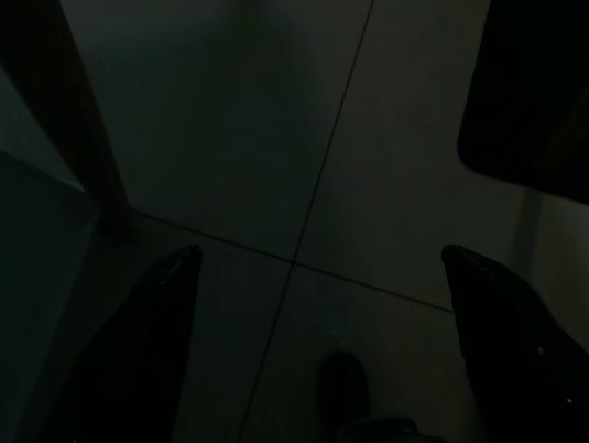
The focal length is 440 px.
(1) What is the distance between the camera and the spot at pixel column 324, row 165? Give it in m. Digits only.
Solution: 0.694
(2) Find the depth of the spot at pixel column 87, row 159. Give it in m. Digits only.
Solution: 0.388
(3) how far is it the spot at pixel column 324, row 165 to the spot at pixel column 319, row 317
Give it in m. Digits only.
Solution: 0.232
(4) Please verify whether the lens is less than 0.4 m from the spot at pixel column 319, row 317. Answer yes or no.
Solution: no
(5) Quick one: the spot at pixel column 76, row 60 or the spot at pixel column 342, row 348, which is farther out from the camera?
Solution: spot at pixel column 342, row 348
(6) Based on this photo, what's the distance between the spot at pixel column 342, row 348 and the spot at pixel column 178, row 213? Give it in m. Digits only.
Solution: 0.311
